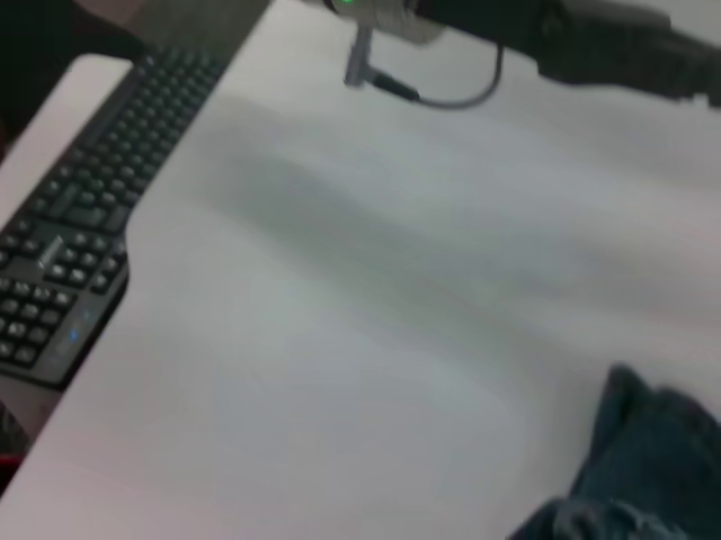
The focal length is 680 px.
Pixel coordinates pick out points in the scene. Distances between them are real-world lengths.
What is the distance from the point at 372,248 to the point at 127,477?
0.555 feet

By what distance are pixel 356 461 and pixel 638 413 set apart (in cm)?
12.6

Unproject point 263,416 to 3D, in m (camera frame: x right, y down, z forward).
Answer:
(-0.049, 0.067, 0.317)

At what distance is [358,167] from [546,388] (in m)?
0.176

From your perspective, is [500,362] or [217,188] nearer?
[500,362]

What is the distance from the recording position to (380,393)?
12.76 inches

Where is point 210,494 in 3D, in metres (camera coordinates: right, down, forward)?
(-0.068, 0.095, 0.294)

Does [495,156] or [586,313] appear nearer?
[586,313]

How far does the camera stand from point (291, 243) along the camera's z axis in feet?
1.248

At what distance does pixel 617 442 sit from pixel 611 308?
8.6 cm

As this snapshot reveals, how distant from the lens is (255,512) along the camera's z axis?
290mm

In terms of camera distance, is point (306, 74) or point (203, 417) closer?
point (203, 417)

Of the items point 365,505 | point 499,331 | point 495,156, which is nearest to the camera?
point 365,505

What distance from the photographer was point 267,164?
0.418m

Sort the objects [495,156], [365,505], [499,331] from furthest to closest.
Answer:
[495,156], [499,331], [365,505]

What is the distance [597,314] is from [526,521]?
120 millimetres

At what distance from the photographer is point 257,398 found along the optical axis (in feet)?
1.057

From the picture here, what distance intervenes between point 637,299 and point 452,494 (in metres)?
0.151

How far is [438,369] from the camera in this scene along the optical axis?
0.334 m

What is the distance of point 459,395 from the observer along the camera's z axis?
0.325 metres

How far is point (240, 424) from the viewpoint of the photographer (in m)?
0.314

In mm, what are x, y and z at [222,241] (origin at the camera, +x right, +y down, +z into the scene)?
(-81, -17, 380)

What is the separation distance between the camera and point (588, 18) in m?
0.270
